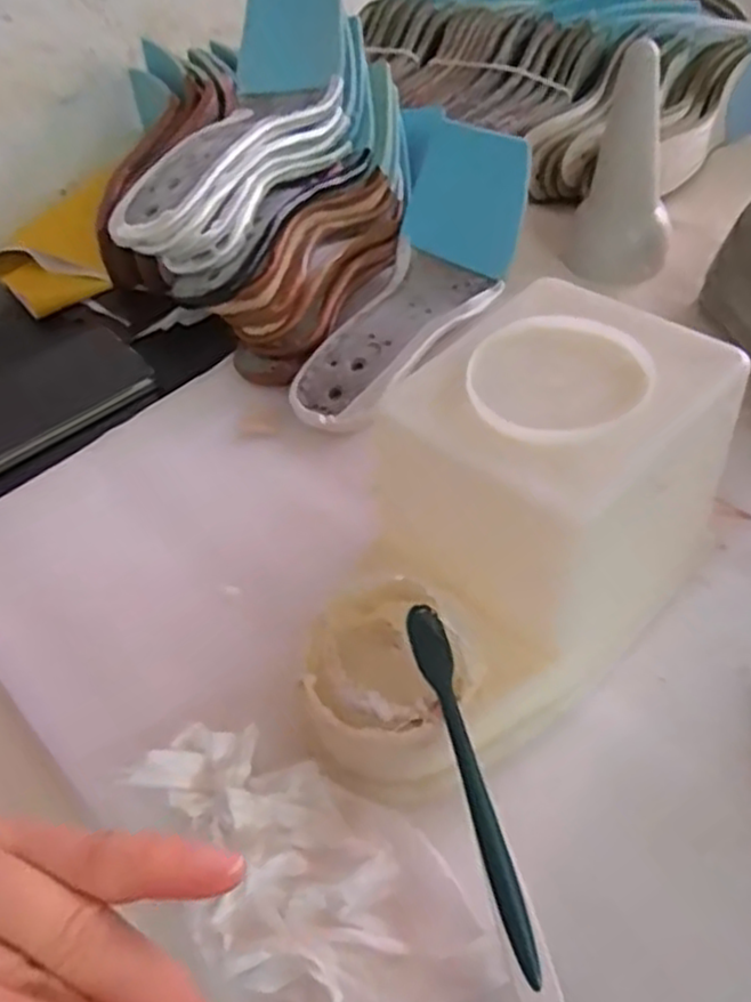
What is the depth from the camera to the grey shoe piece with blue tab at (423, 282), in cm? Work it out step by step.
Opposite edges: (473, 126), (347, 432)
Real size across the line of sight ≈ 20.7 cm
Size in pixels = √((473 - 347)² + (432 - 126)²) = 331 px
Focal length ≈ 800 px
Distance from the camera = focal length × real size / size in pixels = 800 × 20.7 / 331 = 50.0 cm
